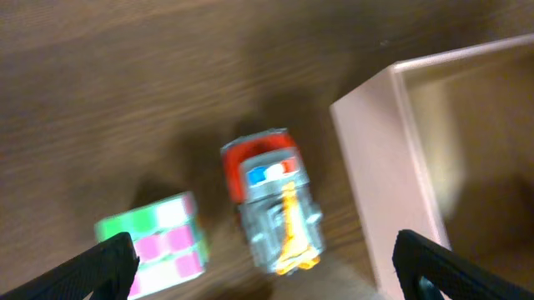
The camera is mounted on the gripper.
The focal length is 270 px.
If the left and right halves of the photo were swapped, would the coloured puzzle cube seen at column 160, row 224 end up in the right half?
=> yes
Does the coloured puzzle cube seen at column 160, row 224 come after or before the image centre in a left-to-right scan?
=> before
